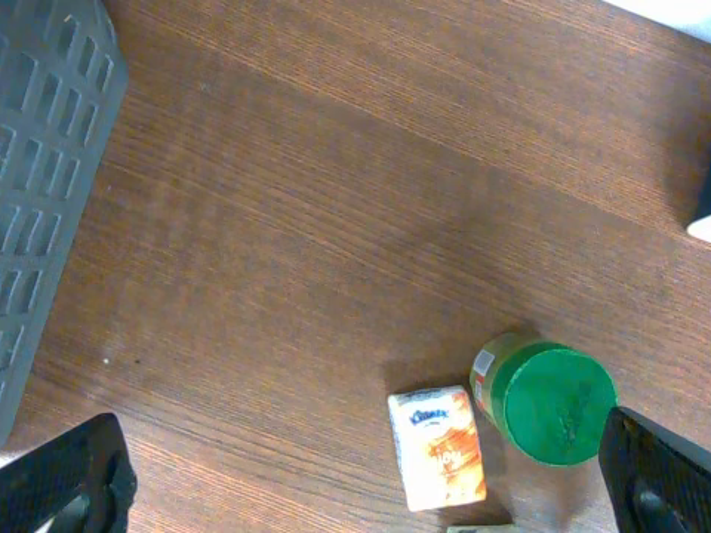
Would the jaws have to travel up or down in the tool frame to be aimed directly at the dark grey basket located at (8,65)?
up
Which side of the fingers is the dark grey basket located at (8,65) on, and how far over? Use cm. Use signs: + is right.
-16.3
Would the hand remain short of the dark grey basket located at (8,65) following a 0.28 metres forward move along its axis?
no
